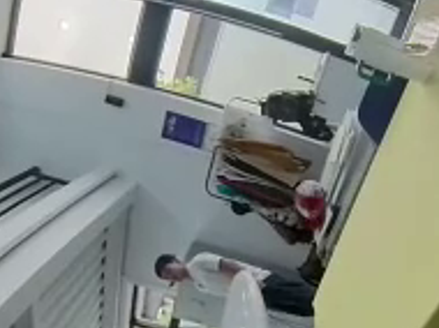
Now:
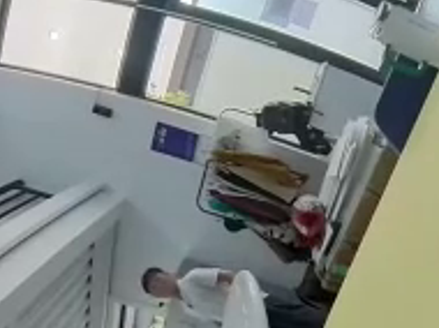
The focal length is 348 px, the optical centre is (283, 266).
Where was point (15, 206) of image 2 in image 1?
[33, 192]
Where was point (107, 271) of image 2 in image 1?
[120, 253]
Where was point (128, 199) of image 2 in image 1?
[140, 185]
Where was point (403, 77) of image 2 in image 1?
[376, 87]
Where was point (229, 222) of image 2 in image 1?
[236, 206]
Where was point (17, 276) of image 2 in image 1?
[40, 257]
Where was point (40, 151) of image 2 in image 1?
[55, 139]
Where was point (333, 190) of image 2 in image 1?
[333, 175]
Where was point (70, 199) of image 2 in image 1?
[85, 186]
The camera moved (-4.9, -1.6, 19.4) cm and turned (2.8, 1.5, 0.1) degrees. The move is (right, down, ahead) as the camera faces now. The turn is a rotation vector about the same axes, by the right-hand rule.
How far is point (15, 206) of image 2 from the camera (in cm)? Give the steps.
Match in image 1: (33, 192)
Lens distortion: too large to triangulate
Estimated depth ≈ 308.8 cm
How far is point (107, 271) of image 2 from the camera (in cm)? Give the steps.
Match in image 1: (120, 253)
Lens distortion: too large to triangulate
Estimated depth ≈ 388.9 cm
